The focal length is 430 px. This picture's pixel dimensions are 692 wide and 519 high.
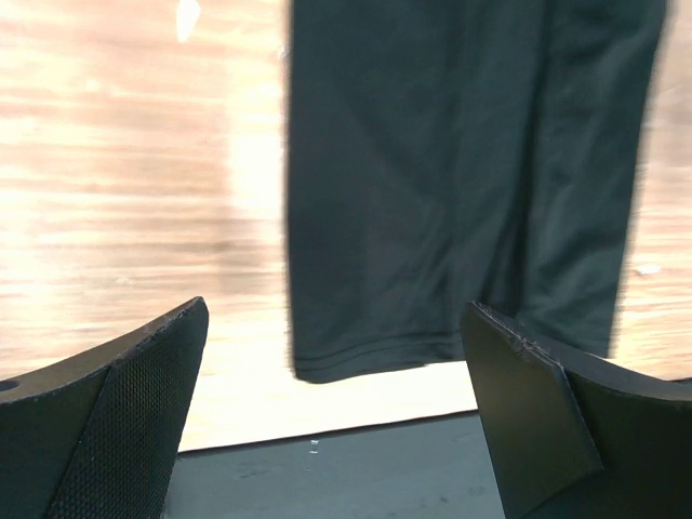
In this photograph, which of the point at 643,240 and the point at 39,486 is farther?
the point at 643,240

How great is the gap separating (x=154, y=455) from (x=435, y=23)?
0.785ft

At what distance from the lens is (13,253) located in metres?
0.193

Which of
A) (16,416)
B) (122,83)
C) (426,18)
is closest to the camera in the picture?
(16,416)

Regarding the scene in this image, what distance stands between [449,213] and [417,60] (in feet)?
0.289

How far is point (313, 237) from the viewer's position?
0.233 metres

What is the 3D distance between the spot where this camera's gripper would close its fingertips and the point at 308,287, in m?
0.089

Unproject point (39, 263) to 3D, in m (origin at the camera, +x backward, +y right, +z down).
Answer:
(-0.196, -0.144, 0.001)

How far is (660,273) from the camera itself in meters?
0.321

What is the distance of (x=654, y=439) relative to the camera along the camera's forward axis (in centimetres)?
6.0

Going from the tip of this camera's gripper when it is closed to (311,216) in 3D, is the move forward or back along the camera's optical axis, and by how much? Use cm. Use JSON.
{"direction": "forward", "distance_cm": 8.2}

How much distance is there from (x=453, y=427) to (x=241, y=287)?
0.557 ft

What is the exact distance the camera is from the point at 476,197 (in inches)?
10.26

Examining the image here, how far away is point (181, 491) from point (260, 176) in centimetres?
17.9

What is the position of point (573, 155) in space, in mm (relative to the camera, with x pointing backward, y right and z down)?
(-272, 146, -69)

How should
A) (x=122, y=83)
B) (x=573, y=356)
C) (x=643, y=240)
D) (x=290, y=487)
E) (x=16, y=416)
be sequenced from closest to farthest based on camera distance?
(x=16, y=416), (x=573, y=356), (x=122, y=83), (x=290, y=487), (x=643, y=240)

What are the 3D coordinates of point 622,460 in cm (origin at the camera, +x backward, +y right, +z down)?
(-6.7, 4.4, 3.2)

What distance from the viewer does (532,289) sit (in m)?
0.276

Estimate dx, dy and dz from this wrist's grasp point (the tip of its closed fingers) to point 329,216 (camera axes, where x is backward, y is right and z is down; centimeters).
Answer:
(-8.5, -0.6, -4.3)

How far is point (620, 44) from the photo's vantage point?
27.1 cm

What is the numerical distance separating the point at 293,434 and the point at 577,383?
0.661 feet

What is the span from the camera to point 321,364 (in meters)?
0.244

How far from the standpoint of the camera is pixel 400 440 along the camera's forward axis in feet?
0.892

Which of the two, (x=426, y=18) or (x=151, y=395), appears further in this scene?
(x=426, y=18)

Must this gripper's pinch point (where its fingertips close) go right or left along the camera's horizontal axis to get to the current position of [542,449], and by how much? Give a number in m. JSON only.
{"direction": "right", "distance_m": 0.046}

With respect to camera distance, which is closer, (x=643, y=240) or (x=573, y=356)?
(x=573, y=356)
